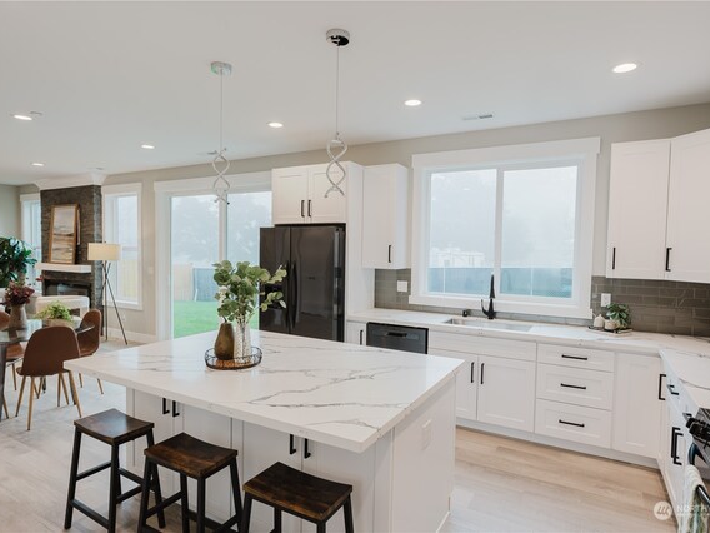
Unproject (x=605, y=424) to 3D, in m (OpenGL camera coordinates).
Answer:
(1.80, -1.14, -3.14)

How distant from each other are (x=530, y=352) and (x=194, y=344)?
8.13ft

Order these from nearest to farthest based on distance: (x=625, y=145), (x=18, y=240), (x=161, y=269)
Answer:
(x=625, y=145), (x=161, y=269), (x=18, y=240)

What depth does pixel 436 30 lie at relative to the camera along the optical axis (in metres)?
2.21

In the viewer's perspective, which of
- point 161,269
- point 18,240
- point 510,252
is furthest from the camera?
point 18,240

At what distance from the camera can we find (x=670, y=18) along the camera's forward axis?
2071 mm

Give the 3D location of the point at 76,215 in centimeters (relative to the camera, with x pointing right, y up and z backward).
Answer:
(-451, 82, -688)

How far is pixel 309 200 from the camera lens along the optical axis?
4339mm

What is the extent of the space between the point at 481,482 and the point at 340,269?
2103 mm

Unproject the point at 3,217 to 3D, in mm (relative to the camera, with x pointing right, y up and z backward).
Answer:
(-6554, 920, -7872)

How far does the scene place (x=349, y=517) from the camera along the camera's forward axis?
1.70 meters

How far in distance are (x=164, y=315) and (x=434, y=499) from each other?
5310 millimetres

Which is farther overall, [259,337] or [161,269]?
[161,269]

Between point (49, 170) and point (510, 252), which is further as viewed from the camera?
point (49, 170)

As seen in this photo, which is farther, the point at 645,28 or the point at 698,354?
the point at 698,354

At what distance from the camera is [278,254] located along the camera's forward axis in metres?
4.22

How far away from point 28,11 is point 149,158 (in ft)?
11.8

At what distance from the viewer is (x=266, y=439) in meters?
2.04

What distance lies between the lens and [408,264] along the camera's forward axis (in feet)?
14.5

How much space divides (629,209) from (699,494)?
227 centimetres

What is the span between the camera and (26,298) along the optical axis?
154 inches

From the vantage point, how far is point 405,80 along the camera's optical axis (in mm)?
2857

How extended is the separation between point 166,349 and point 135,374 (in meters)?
0.53
